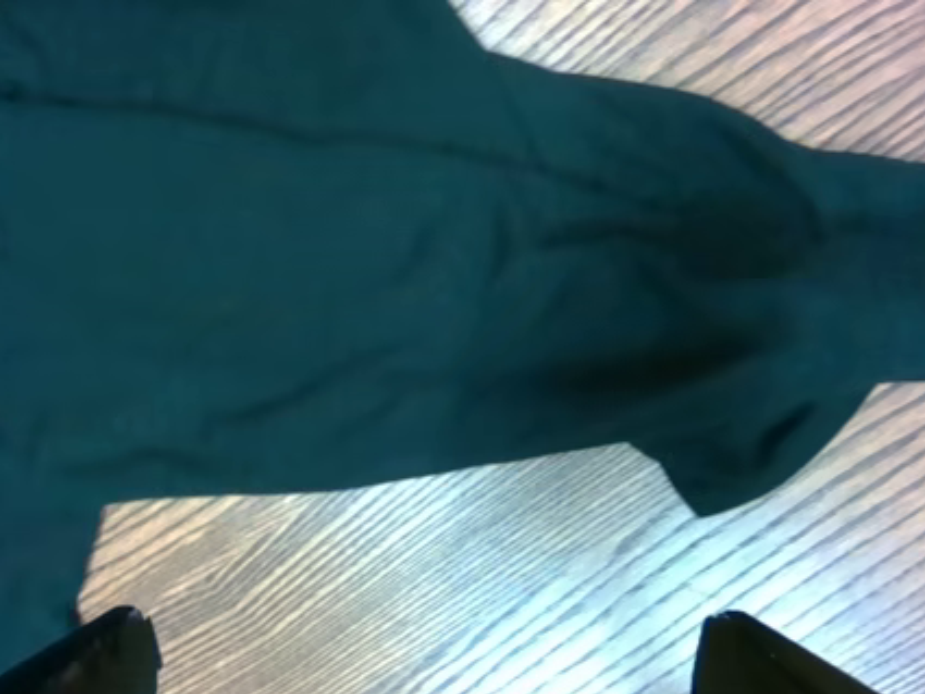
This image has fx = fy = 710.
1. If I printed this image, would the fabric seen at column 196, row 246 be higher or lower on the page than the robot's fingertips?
Higher.
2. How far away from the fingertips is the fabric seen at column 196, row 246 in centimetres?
26.1 centimeters.
